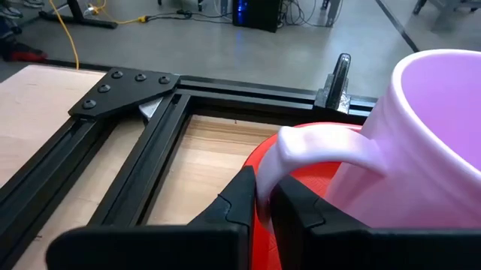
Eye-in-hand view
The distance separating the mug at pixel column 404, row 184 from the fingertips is 0.054 metres.
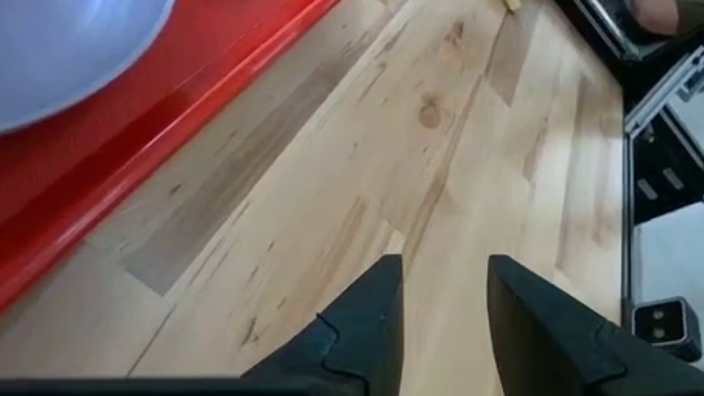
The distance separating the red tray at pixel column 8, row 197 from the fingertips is 0.165 metres.
